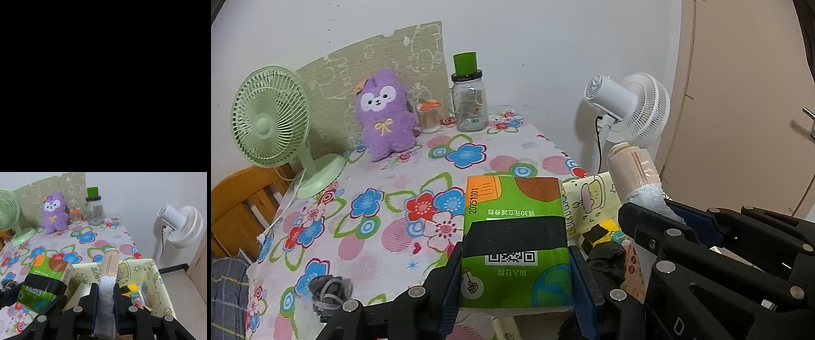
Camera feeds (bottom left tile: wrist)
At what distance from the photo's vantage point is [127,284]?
253 mm

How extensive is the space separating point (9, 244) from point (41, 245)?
28.7 cm

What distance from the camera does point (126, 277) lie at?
24.0 cm

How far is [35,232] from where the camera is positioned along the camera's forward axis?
22.93 inches

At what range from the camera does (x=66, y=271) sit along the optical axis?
132 mm

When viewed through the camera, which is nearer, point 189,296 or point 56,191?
point 56,191

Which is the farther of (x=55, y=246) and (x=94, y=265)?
(x=55, y=246)

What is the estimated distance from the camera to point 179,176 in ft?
1.68

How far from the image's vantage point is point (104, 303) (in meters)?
0.10

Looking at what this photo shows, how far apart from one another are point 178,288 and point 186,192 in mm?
953

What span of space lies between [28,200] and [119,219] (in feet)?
1.84

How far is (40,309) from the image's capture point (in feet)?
0.34

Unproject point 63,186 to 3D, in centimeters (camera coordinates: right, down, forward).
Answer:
(-21.8, -38.5, 52.9)

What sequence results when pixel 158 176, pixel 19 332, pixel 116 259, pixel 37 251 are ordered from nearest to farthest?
pixel 116 259 → pixel 19 332 → pixel 37 251 → pixel 158 176

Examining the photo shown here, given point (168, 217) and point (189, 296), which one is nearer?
point (168, 217)

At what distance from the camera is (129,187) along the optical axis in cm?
57.7

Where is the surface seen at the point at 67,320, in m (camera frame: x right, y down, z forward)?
(-0.024, 0.042, 0.065)

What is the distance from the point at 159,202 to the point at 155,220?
135mm

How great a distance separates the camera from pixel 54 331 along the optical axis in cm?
6.2

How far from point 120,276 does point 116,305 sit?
156 millimetres

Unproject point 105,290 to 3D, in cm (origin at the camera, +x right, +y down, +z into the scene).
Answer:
(0.2, 3.2, 10.6)

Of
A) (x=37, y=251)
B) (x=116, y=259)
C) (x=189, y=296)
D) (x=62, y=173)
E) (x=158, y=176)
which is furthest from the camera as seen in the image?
(x=189, y=296)

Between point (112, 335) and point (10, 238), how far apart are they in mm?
858
